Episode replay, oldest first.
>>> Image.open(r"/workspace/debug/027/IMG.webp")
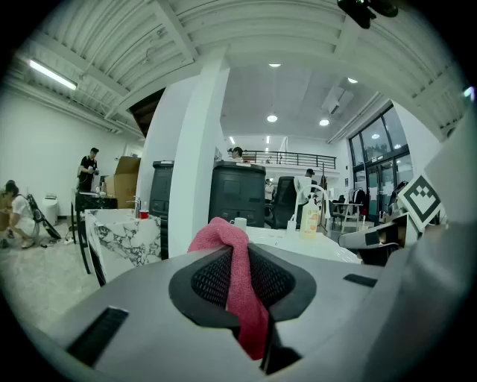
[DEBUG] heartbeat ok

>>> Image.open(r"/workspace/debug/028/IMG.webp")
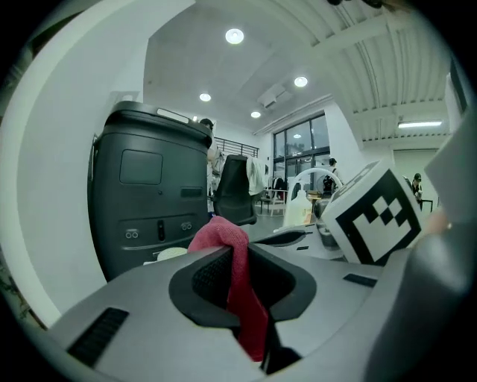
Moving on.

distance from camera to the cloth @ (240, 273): 10 cm
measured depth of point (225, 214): 93 cm
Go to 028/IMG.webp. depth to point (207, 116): 506 cm
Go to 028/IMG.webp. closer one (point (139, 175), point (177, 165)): Point (139, 175)
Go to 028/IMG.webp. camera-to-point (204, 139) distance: 57 cm
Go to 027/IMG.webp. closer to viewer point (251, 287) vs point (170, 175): Point (251, 287)
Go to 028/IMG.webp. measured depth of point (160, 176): 40 cm
